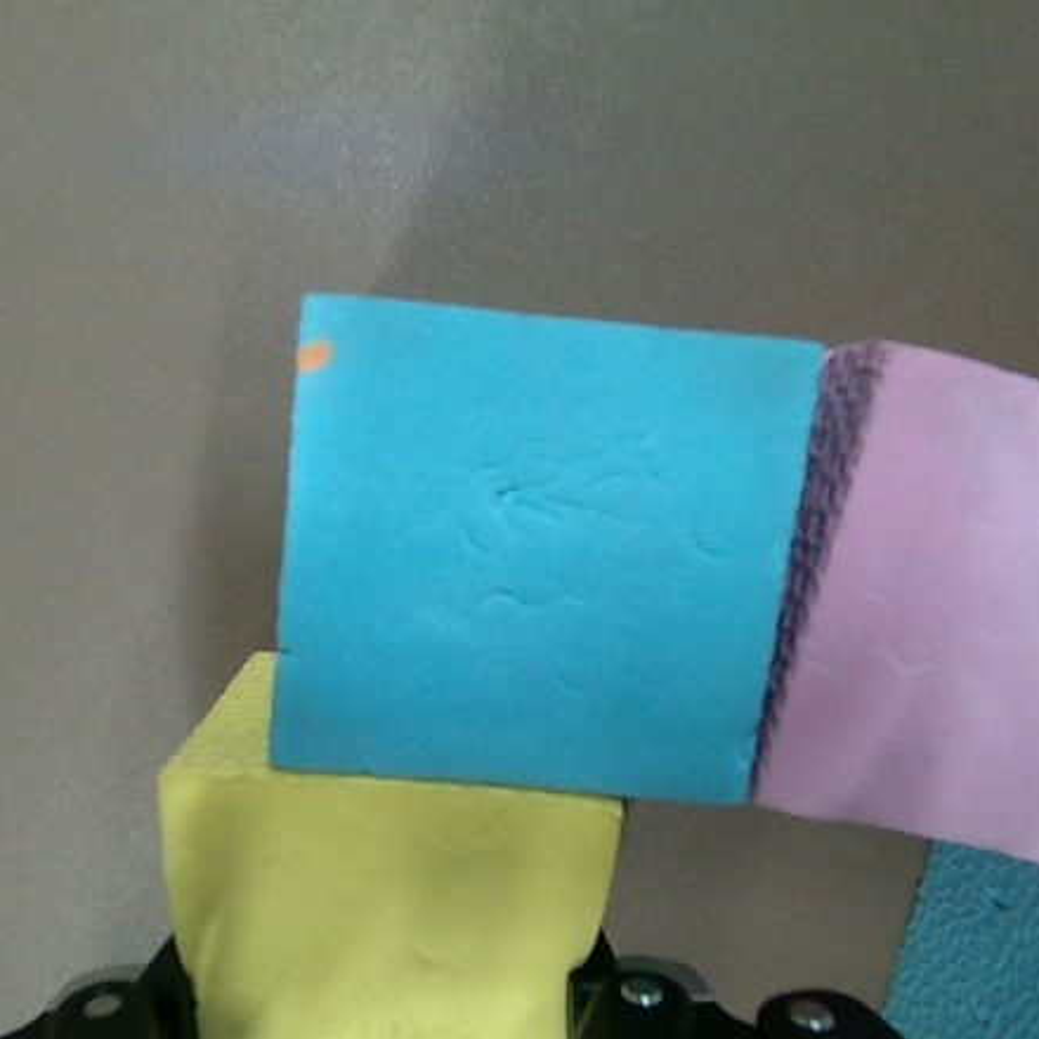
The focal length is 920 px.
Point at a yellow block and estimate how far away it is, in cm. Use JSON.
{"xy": [381, 933], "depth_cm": 11.5}
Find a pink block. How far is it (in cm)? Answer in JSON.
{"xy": [995, 685], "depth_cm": 10.9}
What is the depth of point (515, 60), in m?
0.155
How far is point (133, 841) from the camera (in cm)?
18.1
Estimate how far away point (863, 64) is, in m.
0.155
